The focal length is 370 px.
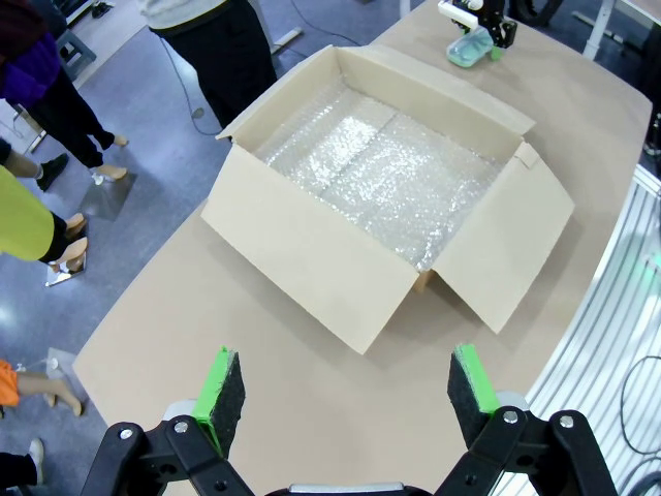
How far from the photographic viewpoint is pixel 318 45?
6.665 feet

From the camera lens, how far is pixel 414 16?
0.748m

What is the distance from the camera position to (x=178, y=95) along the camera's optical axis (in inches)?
83.94

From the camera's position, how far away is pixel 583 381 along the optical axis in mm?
543

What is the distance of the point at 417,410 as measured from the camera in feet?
1.499

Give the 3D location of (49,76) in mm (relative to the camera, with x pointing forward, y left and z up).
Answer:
(1208, 1266, 796)

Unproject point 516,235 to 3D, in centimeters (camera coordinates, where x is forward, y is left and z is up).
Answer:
(44.7, -24.3, 2.4)

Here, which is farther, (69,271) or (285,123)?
(69,271)

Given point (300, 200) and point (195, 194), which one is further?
point (195, 194)

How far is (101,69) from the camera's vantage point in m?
2.518

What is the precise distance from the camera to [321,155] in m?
0.620

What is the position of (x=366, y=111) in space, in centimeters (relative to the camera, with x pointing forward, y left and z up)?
(64.1, -6.5, 25.7)

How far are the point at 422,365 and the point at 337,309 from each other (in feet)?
0.462

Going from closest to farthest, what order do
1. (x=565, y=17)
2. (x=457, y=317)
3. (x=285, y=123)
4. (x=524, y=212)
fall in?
(x=524, y=212) < (x=457, y=317) < (x=285, y=123) < (x=565, y=17)

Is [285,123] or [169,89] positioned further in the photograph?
[169,89]

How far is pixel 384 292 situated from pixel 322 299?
0.272ft

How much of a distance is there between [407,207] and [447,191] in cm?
7.0

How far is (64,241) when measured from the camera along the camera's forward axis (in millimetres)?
1587

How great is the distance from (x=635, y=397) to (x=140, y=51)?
11.415 ft

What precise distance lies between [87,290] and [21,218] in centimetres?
59.0

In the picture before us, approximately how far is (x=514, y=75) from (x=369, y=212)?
1.445 feet

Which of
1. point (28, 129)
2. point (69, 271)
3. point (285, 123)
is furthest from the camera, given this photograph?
point (28, 129)

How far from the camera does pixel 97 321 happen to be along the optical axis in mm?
1620
